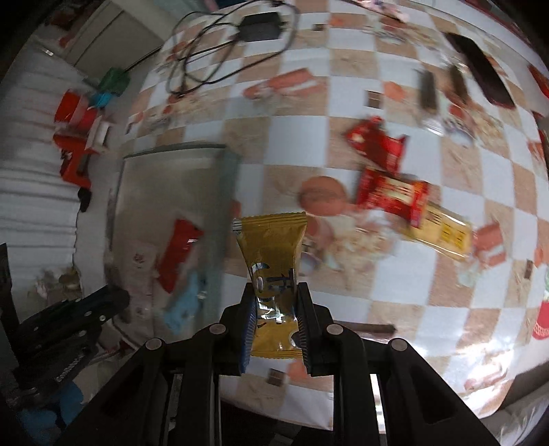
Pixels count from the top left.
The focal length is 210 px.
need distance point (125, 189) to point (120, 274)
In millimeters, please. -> Roughly 142 millimeters.
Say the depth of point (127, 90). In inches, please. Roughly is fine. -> That's 45 inches.
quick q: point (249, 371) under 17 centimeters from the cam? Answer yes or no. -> no
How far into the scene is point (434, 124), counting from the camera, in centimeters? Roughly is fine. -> It's 16 centimeters away.
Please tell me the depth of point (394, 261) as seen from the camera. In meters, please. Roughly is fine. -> Point (394, 261) sits about 0.18 meters away.
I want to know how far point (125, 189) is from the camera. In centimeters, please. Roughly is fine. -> Somewhere near 27 centimeters.
